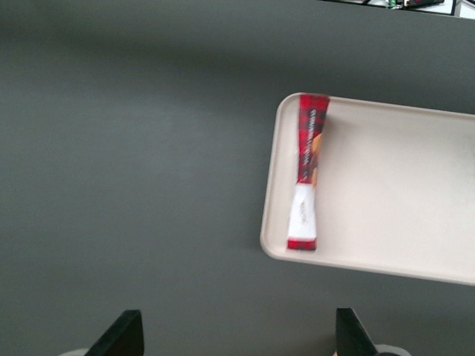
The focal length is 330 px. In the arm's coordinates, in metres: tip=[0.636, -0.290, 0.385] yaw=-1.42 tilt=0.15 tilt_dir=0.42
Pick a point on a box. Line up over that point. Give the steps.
Box: at (306, 172)
Going straight down, the gripper lands at: (262, 233)
Offset right in the image ≈ 0.061 m
Offset up in the image ≈ 0.091 m
Image right, in the arm's axes = (cos(yaw), sin(yaw)) = (cos(-1.42), sin(-1.42)) = (0.150, -0.989)
Image up, in the arm's axes = (-sin(yaw), cos(yaw)) = (0.989, 0.150)
Move = offset right × image right + offset up × image up = 0.061 × (0.150, -0.989) + 0.091 × (0.989, 0.150) = (0.099, -0.047) m
Target = tip + move = (0.636, -0.290) + (0.099, -0.047) = (0.735, -0.337) m
Distance to move = √(0.099² + (-0.047)²) = 0.110 m
Already lined up (within 0.02 m)? 0.110 ≥ 0.02, so no
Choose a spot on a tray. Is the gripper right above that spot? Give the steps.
Tray: at (412, 192)
Going straight down, the gripper lands at: (262, 233)
Offset right in the image ≈ 0.239 m
Offset up in the image ≈ 0.065 m
Image right, in the arm's axes = (cos(yaw), sin(yaw)) = (cos(-1.42), sin(-1.42)) = (0.150, -0.989)
Image up, in the arm's axes = (-sin(yaw), cos(yaw)) = (0.989, 0.150)
Move = offset right × image right + offset up × image up = 0.239 × (0.150, -0.989) + 0.065 × (0.989, 0.150) = (0.100, -0.227) m
Target = tip + move = (0.636, -0.290) + (0.100, -0.227) = (0.736, -0.517) m
Distance to move = √(0.100² + (-0.227)²) = 0.248 m
Lined up (within 0.02 m)? 0.248 ≥ 0.02, so no
